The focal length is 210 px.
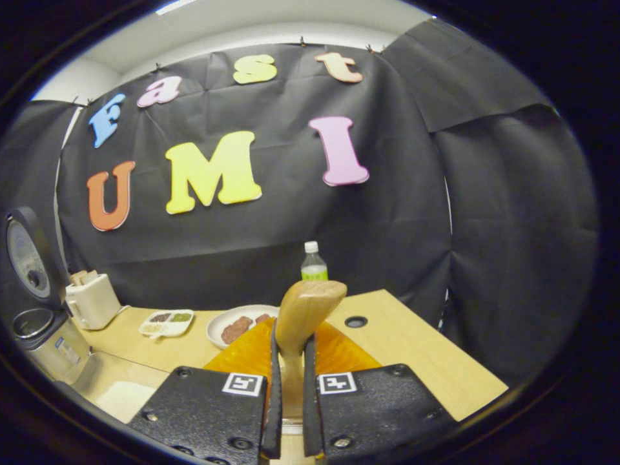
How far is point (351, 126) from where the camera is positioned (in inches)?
27.17

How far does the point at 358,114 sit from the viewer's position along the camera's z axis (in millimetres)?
687

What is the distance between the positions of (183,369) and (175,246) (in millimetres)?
682

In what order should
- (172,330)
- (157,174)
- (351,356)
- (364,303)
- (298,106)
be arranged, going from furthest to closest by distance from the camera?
(298,106), (157,174), (364,303), (172,330), (351,356)

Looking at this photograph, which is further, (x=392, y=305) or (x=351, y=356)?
(x=392, y=305)

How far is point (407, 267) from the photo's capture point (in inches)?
30.28

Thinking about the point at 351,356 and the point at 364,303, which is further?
the point at 364,303

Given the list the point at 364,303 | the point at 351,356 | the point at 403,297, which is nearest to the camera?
the point at 351,356

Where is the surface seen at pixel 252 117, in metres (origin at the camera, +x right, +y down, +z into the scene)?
(-0.202, -0.498, 0.665)

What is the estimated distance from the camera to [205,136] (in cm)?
63.2

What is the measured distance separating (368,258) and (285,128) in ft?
2.021

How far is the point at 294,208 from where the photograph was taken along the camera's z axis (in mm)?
678

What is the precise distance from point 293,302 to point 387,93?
1.051 metres

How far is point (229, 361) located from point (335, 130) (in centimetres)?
79.2

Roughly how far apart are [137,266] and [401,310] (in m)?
0.866

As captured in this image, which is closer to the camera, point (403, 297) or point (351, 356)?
point (351, 356)

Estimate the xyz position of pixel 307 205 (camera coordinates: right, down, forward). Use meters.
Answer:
(-0.006, -0.102, 0.682)

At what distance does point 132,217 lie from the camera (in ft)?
1.854

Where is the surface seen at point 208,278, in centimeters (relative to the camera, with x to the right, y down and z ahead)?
(-33.7, 17.4, 62.9)

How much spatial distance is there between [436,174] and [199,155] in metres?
0.935

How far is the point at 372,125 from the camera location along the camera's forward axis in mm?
704

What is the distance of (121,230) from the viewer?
0.552m

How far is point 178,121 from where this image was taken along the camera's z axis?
602mm
